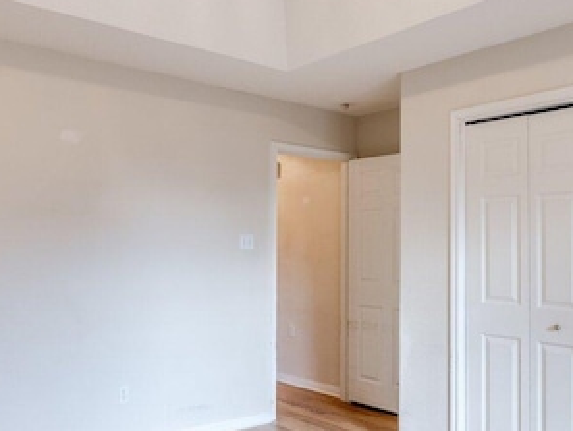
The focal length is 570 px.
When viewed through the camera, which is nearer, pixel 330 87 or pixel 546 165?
pixel 546 165

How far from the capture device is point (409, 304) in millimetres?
3805

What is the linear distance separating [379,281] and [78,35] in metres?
2.95

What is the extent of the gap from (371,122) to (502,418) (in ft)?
8.49

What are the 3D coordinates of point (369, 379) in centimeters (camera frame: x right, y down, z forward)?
(65, 136, 477)

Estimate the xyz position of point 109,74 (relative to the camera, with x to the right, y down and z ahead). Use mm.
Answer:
(-1123, -877, 3495)

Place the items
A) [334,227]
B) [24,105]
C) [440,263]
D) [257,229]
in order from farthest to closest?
[334,227], [257,229], [440,263], [24,105]

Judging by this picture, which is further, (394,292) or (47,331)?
(394,292)

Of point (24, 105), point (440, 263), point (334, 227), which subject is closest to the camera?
point (24, 105)

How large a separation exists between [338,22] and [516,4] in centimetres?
90

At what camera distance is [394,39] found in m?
3.27

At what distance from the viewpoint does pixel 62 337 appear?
3.18 metres

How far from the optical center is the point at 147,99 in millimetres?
3677

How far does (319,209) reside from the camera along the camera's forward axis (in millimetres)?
5371

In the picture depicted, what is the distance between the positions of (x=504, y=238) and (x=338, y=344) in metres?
2.12

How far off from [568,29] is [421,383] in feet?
6.99

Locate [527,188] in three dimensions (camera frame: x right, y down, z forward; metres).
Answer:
(1.28, -0.13, 3.38)

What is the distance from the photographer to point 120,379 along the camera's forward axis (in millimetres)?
3443

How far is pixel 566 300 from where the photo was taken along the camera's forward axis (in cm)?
321

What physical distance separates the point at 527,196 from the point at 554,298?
0.56 m

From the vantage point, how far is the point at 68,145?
3.29 meters

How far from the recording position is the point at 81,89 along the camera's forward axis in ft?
11.0

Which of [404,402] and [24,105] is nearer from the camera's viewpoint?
[24,105]
